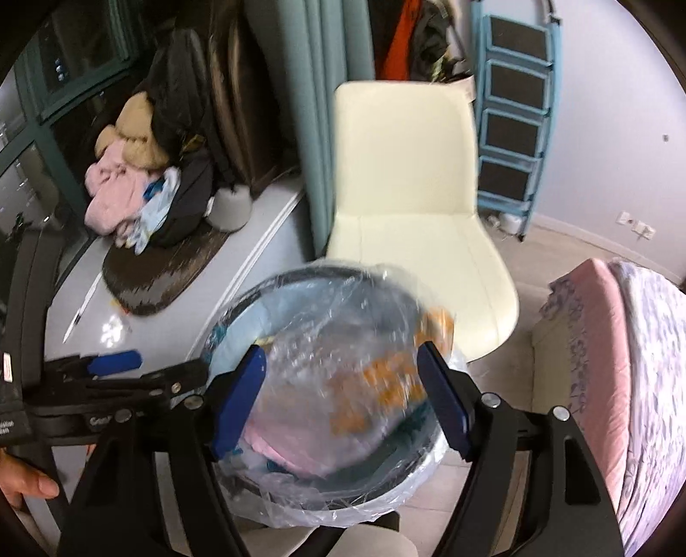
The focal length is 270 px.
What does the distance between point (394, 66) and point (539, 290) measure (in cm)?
115.9

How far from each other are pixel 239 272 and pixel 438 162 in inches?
21.66

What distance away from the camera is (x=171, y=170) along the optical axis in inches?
17.72

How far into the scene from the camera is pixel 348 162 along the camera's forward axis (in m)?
0.62

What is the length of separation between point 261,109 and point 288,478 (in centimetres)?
60.8

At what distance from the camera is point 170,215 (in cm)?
43.4

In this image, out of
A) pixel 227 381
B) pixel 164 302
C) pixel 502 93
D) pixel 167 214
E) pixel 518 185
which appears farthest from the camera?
pixel 518 185

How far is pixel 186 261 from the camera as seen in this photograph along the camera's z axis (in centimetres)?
43.1

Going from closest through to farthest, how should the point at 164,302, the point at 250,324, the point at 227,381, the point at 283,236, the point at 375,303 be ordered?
the point at 227,381 → the point at 375,303 → the point at 250,324 → the point at 164,302 → the point at 283,236

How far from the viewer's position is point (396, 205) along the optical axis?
0.70 meters

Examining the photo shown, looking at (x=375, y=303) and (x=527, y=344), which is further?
(x=527, y=344)

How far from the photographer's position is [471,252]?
0.61m

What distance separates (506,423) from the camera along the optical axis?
5.8cm

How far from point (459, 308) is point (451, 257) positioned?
145mm

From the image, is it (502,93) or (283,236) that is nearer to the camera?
(283,236)

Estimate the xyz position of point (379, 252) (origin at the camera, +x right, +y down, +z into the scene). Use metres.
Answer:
(0.088, -0.064, 0.638)

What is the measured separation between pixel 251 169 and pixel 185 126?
164 millimetres

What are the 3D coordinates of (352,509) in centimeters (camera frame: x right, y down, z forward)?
(0.7, 16.7, 13.6)

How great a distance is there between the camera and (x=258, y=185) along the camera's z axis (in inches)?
20.01

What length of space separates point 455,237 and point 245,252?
0.52 metres

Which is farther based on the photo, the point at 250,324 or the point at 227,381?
the point at 250,324

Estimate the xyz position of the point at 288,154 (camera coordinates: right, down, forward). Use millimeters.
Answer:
(-138, -318, 610)

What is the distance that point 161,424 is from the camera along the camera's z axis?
61 mm
